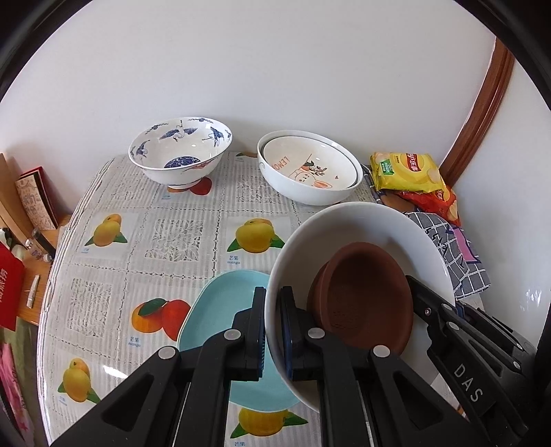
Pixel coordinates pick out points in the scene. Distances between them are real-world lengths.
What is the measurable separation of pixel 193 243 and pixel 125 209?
15.0 centimetres

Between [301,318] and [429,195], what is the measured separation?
497 millimetres

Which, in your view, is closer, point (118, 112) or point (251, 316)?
point (251, 316)

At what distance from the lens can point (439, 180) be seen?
349mm

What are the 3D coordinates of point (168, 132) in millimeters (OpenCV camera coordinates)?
(-204, -210, 344)

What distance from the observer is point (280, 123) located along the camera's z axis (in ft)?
1.337

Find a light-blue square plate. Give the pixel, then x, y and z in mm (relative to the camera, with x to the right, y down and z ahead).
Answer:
(220, 309), at (-59, 80, 228)

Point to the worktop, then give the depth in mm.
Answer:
(179, 237), 287 mm

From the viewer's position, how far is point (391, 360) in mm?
59

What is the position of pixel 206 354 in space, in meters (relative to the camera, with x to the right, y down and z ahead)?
(-0.023, 0.041, 0.065)

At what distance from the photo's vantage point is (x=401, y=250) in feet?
0.426

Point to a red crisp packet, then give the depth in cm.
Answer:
(437, 203), 38.9 cm

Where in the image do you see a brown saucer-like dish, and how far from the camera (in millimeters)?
[365, 295], 121 millimeters

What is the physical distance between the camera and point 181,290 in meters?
0.245

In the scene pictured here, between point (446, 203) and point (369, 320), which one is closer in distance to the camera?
point (369, 320)

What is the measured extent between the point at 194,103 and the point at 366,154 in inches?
16.97

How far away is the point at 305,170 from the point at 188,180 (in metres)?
0.231

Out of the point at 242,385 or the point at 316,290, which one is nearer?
the point at 316,290

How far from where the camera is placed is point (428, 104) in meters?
0.348

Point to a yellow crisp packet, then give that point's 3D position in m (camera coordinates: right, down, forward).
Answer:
(406, 172), at (0.295, -0.148, 0.381)

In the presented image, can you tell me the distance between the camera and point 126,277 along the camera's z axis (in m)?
0.235

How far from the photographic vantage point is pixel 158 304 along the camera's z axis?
0.227m

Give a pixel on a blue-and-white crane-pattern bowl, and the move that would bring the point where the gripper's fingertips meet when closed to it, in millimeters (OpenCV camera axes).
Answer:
(180, 151), offset (-181, -209, 236)
